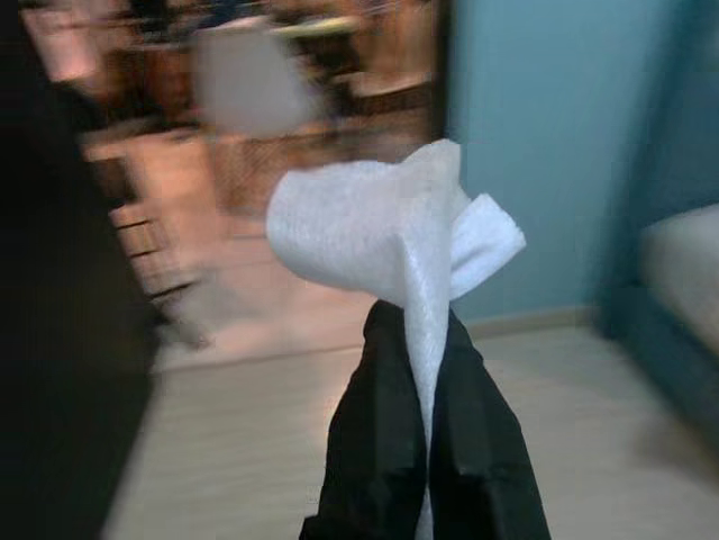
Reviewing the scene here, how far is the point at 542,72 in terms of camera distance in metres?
0.849

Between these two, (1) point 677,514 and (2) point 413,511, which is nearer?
(2) point 413,511

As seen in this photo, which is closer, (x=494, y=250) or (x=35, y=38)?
(x=494, y=250)

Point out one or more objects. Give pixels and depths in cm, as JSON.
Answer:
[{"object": "white tissue", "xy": [388, 231], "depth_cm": 8.1}]

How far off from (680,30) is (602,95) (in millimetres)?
163

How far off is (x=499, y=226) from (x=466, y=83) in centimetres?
87.2

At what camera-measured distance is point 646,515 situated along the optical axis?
85.8cm

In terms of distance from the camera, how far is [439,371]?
0.226 ft

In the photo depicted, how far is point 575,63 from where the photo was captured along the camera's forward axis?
0.842 metres

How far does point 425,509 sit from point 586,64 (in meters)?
0.966

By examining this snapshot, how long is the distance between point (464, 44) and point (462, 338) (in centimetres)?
91.7

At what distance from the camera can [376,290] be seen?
0.086 metres

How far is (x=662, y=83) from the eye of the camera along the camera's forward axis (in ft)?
2.895

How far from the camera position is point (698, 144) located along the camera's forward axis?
889 mm

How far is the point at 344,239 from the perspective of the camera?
88mm

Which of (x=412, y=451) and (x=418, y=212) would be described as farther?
(x=418, y=212)

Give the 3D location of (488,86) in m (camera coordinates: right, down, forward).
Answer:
(0.243, -0.348, 0.878)

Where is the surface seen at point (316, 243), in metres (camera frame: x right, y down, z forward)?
(-0.009, -0.005, 0.093)
